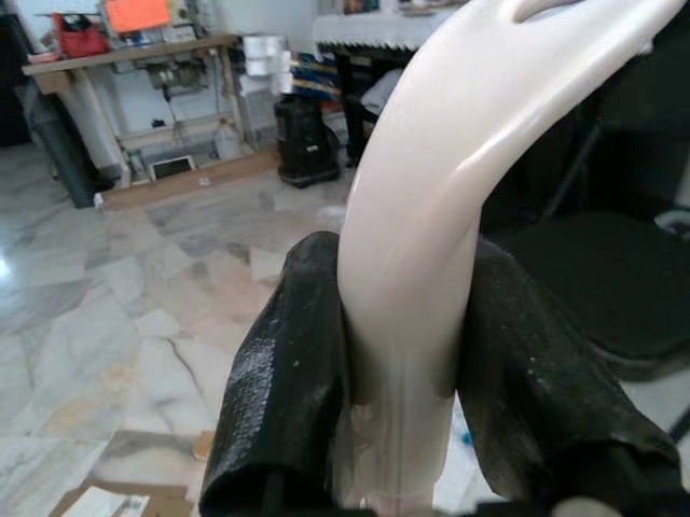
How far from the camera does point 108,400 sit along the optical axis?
43.16 inches

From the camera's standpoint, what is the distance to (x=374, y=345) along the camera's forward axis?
6.8 centimetres

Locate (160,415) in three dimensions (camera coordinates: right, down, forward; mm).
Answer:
(-447, 393, 1040)

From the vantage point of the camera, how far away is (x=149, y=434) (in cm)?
99.8

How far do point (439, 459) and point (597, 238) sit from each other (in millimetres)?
879

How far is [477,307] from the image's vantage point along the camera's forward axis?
69mm

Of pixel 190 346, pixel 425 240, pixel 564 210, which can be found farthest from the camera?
pixel 190 346

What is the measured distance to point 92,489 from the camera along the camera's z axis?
34.95 inches

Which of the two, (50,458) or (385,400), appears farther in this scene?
(50,458)

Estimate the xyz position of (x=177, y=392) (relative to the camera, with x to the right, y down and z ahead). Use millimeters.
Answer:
(-425, 355, 1090)

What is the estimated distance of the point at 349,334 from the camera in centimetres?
6.8

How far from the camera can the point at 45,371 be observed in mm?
1212

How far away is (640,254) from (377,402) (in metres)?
0.92

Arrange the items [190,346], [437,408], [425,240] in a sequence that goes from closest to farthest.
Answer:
[425,240]
[437,408]
[190,346]

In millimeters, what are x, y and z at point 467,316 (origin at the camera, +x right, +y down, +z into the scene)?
(20, 10, 71)

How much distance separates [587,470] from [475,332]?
0.084ft

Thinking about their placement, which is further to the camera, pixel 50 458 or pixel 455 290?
pixel 50 458

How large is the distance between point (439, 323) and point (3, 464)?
4.239 feet

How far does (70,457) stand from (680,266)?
132.0cm

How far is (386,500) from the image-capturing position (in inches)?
3.25

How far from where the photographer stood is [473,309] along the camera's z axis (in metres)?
0.07

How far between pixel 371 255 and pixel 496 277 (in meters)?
0.02
